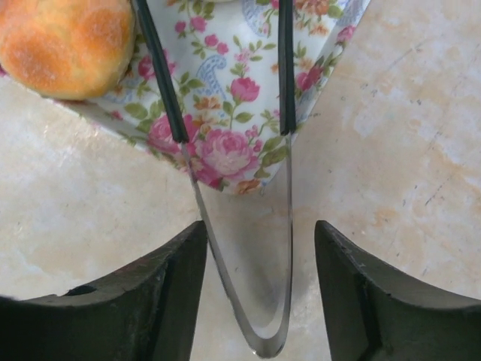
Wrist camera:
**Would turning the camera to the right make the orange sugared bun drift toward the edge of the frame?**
Yes.

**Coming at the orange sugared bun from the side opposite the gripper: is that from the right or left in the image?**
Left.

